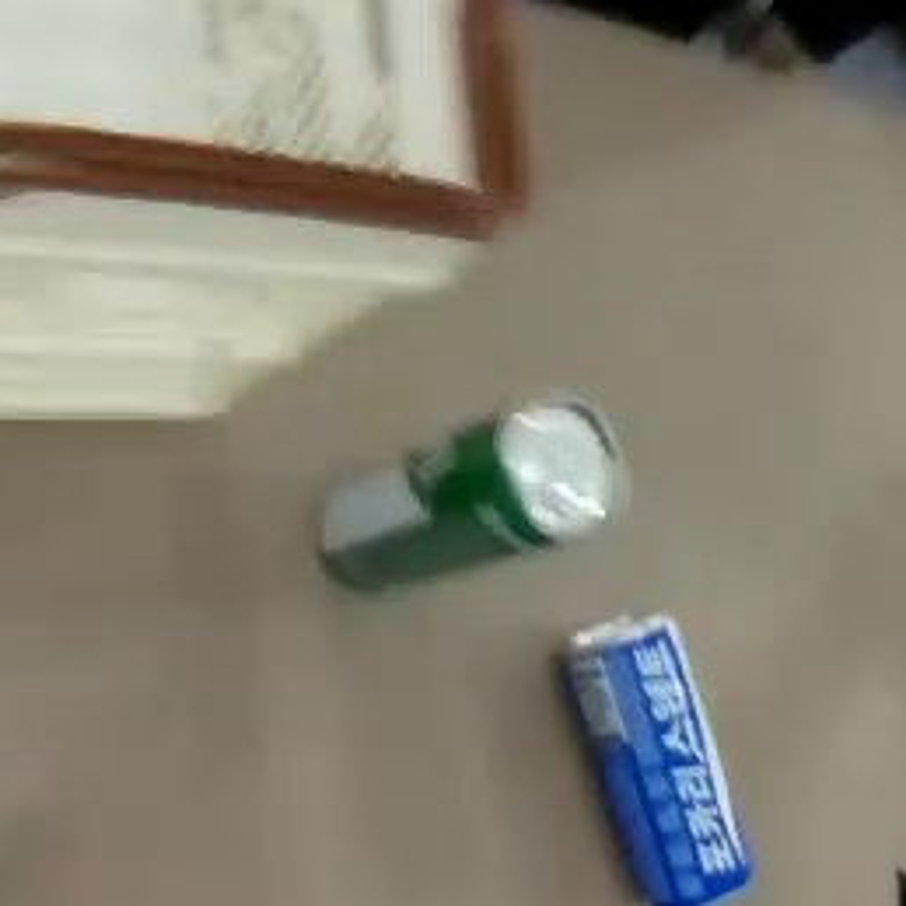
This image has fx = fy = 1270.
Q1. Does the green can @ (529, 480) span less than 2.1 centimeters in width? Answer in JSON.
A1. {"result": false}

Q2. Centring the blue can @ (627, 673) horizontally in the frame: does it need to travel right or left? Answer in JSON.
A2. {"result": "left"}

Q3. To land on the green can @ (529, 480), should the blue can @ (627, 673) move up or down on screen? Answer in JSON.
A3. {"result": "up"}

